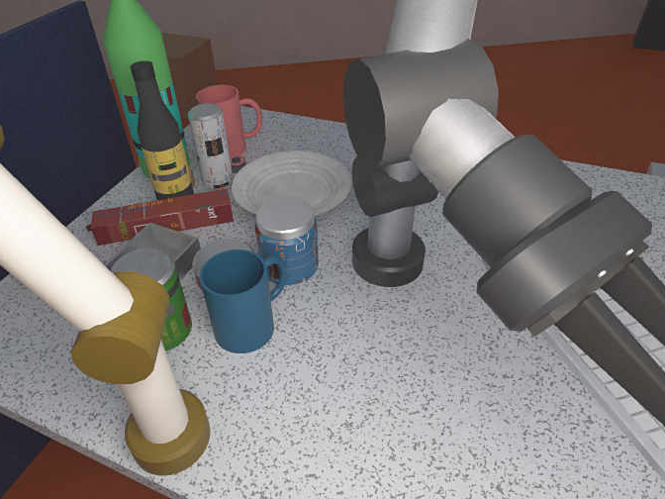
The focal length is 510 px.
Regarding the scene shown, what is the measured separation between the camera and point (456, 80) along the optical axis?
0.333m

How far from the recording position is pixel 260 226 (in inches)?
25.00

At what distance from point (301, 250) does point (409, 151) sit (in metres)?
0.323

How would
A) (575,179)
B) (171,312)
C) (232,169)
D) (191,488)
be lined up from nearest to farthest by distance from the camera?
(575,179) → (191,488) → (171,312) → (232,169)

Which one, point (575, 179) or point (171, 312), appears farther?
point (171, 312)

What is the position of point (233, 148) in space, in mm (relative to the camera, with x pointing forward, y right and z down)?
(913, -179, -182)

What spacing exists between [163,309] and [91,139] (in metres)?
0.938

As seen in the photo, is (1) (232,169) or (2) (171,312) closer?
(2) (171,312)

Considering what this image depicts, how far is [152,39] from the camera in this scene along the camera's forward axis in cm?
74.2

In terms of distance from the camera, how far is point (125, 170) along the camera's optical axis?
1320 mm

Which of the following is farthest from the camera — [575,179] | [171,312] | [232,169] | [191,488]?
[232,169]

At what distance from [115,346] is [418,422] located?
32.2 centimetres

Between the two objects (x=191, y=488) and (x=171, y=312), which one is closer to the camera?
(x=191, y=488)

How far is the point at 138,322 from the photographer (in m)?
0.379

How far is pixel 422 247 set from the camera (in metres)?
0.692

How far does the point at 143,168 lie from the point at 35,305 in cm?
31.2

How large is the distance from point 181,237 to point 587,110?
2.439 meters

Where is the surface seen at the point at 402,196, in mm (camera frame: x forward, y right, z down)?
(597, 79, -61)

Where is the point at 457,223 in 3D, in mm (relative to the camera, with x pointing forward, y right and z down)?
(331, 78, -17)

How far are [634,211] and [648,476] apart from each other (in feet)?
1.035

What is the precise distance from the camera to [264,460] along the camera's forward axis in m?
0.509

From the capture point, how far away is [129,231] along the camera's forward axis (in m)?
0.749

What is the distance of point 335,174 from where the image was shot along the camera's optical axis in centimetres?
85.8
